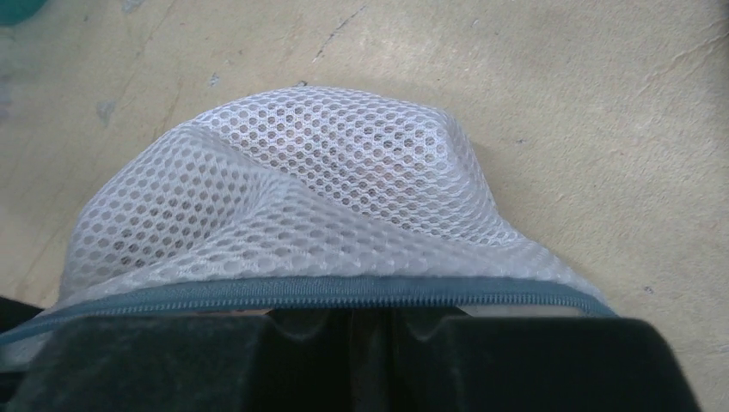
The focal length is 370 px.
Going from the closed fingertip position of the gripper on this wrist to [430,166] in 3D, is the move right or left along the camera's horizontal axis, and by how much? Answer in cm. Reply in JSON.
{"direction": "right", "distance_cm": 2.0}

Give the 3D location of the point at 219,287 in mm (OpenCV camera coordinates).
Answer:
(-30, 15, 73)

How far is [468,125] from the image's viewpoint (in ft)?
0.52

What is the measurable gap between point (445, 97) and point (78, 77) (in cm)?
24.0

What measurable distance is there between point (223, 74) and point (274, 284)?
0.17 meters

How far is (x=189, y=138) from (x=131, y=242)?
0.04 meters

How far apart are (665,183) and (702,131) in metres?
0.02

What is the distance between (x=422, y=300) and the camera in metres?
0.07

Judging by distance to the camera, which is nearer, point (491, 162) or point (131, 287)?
point (131, 287)

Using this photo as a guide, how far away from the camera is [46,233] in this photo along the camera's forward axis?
0.802 feet

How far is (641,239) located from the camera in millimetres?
135

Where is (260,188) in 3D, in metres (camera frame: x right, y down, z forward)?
(-0.032, -0.007, 0.106)

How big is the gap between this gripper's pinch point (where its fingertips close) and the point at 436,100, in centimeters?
7.1

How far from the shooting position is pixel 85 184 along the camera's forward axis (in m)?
0.23

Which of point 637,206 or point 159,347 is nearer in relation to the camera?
point 159,347

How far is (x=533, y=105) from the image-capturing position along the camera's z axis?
0.15 metres

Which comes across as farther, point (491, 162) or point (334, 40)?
point (334, 40)

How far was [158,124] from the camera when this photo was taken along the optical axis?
21.5 centimetres

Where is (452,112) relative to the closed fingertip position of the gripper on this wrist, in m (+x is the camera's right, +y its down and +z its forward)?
(0.036, -0.058, 0.010)

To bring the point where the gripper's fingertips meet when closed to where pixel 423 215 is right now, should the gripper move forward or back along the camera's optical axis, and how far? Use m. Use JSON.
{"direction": "back", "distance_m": 0.036}

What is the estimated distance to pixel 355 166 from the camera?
0.12 metres

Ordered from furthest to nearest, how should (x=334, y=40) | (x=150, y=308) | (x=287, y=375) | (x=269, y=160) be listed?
(x=334, y=40) > (x=269, y=160) > (x=150, y=308) > (x=287, y=375)

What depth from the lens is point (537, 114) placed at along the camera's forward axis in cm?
14.8

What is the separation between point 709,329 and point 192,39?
0.890 feet

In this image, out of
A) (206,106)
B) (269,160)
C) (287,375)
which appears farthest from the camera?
(206,106)

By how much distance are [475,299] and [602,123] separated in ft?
0.35

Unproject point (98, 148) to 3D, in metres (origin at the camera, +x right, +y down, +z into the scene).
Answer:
(-0.171, -0.040, 0.231)
